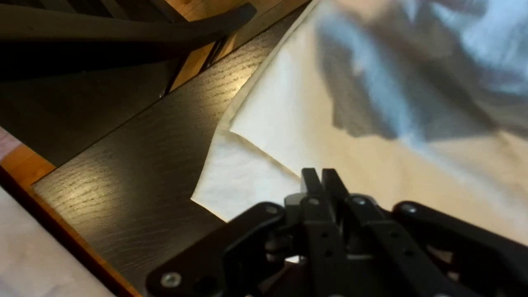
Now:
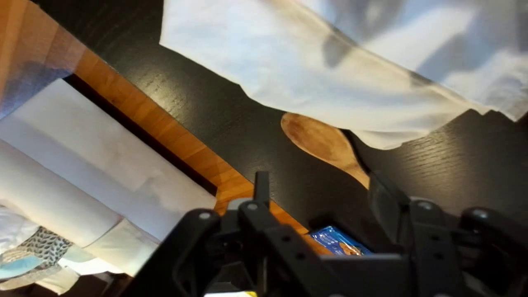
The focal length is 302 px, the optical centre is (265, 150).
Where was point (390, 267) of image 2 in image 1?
on the gripper
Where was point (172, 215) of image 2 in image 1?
out of view
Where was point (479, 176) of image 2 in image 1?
out of view
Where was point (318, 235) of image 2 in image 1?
out of view
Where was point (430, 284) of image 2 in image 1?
on the gripper
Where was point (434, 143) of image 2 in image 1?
out of view
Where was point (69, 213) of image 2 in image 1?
out of view
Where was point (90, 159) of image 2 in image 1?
out of view
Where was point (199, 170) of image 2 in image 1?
[117, 276]
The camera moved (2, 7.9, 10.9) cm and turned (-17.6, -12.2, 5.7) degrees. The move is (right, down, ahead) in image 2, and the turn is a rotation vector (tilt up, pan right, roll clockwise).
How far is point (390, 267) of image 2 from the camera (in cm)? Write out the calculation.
In image 1: it moves with the camera, so can't triangulate
Depth ~ 9.2 cm
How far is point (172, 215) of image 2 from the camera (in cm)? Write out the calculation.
In image 1: out of view, so can't triangulate
Depth ~ 171.5 cm
